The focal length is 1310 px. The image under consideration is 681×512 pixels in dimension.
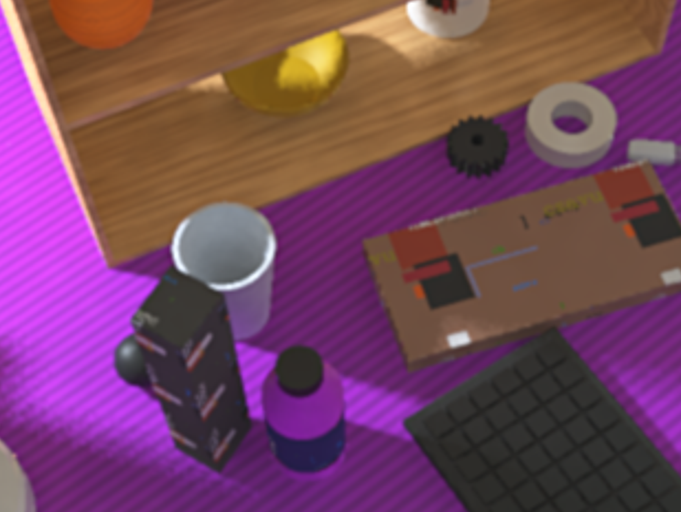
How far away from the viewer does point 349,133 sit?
1.027 m

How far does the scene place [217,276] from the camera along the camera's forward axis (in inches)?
37.39

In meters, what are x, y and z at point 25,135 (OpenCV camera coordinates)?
(-0.251, -0.095, 1.042)

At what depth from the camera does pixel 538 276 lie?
941 millimetres

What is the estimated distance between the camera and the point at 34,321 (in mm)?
956

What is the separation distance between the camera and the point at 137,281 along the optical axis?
97.1 cm

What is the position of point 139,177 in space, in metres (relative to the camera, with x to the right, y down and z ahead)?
(-0.155, -0.060, 1.011)

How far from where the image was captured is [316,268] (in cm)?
97.3

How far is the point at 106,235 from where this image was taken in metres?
0.985

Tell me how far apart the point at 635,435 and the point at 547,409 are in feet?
0.200

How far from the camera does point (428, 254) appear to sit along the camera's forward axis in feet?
3.127

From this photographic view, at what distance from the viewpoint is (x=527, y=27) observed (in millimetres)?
1076

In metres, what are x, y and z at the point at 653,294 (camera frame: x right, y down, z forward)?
(0.223, 0.028, 0.943)
